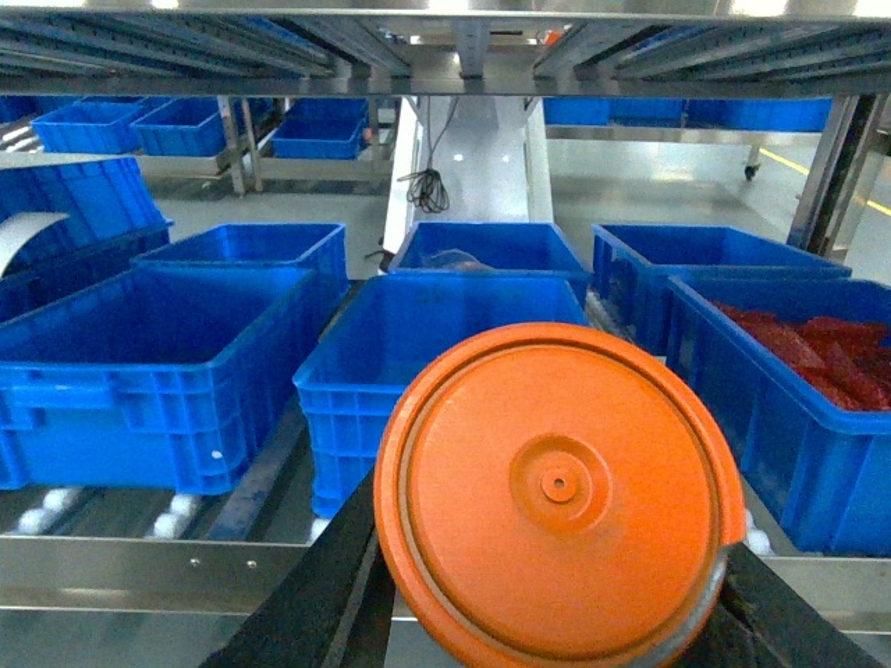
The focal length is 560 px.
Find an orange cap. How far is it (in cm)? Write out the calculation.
Position in the image: (558, 493)
Endpoints: (375, 494), (741, 494)
Span in pixels = 741 − 375 = 366 px
True span ≈ 4.5 cm
Distance from the camera = focal length × true span / span in pixels = 560 × 4.5 / 366 = 6.9 cm
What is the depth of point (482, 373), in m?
0.071
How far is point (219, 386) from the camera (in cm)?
59.6
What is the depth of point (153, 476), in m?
0.637
